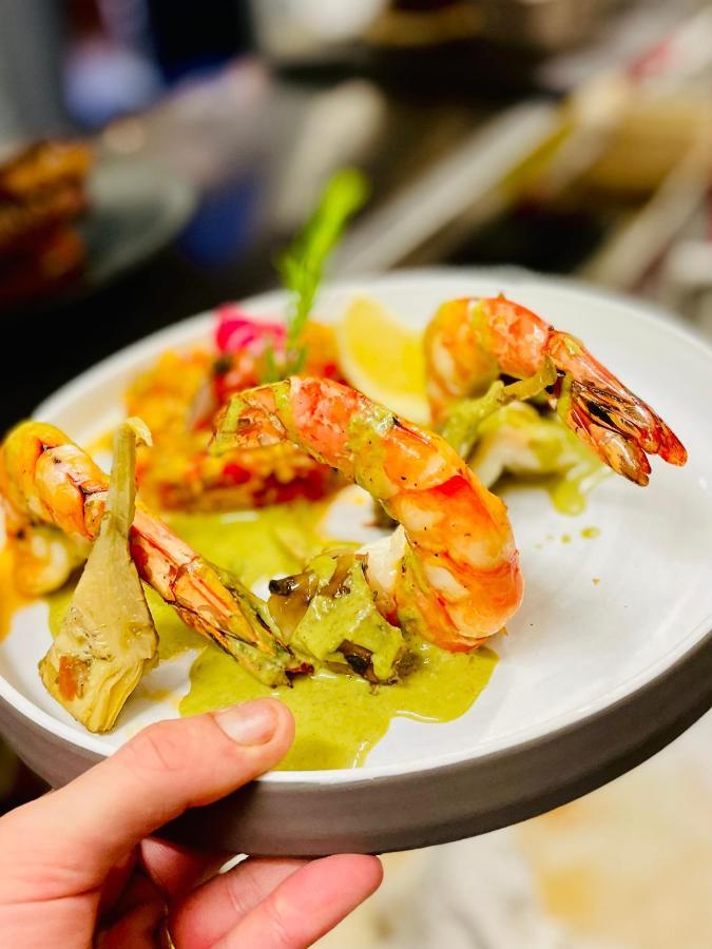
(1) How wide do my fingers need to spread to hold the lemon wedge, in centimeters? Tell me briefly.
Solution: It's about 3.2cm across.
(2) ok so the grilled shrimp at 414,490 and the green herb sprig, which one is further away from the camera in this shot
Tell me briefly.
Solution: The green herb sprig is farther.
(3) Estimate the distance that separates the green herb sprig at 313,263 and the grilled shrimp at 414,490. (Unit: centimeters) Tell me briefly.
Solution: About 15.0cm apart.
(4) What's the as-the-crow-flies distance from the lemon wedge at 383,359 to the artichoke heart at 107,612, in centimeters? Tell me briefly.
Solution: approx 18.4cm
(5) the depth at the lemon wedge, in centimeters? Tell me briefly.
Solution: Estimated at 53.4cm.
